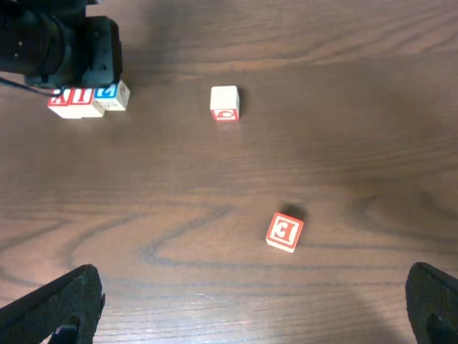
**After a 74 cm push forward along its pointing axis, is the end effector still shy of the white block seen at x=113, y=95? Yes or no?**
No

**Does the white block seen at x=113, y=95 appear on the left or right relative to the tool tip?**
Left

